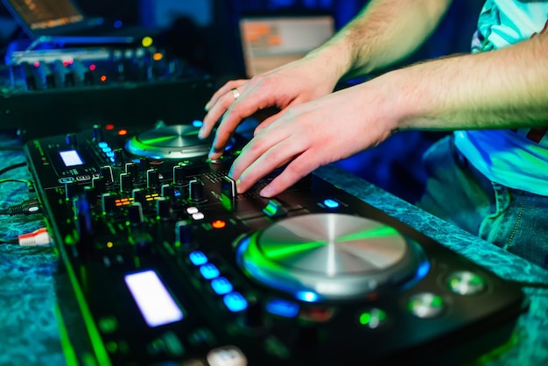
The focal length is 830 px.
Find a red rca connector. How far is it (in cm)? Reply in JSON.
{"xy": [35, 238], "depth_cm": 83.5}
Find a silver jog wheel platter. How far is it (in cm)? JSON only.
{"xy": [327, 256], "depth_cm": 67.9}
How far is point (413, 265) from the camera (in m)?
0.682
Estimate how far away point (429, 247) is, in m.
0.726
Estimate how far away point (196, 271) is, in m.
0.686
